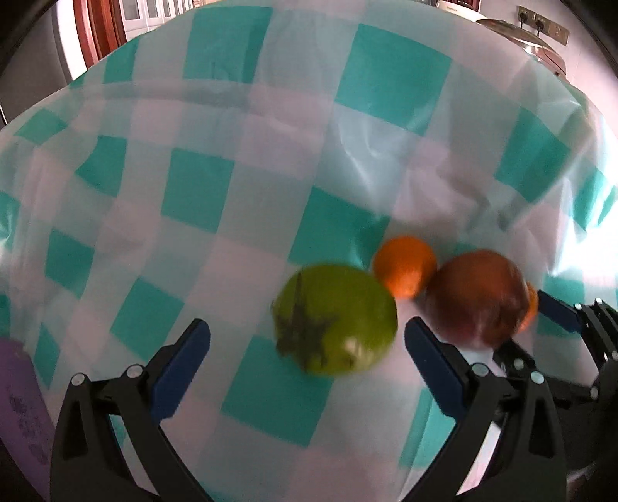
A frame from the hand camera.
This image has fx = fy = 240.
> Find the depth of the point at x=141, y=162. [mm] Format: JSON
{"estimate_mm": 148}
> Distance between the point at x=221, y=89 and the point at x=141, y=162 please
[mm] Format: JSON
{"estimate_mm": 92}
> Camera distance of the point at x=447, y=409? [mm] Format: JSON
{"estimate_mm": 61}
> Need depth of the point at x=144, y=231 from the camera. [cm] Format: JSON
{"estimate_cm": 16.3}
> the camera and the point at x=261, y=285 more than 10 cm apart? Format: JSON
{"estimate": true}
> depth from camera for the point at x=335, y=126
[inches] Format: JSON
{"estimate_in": 4.7}
